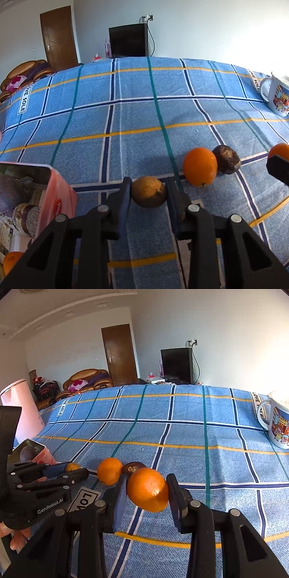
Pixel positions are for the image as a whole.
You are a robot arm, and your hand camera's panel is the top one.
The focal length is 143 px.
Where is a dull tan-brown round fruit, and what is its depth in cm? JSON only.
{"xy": [149, 194], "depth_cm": 9.9}
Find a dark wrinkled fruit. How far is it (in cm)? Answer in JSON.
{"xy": [226, 159], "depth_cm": 13.4}
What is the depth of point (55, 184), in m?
0.095
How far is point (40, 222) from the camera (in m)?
0.066
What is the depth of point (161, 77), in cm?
26.8
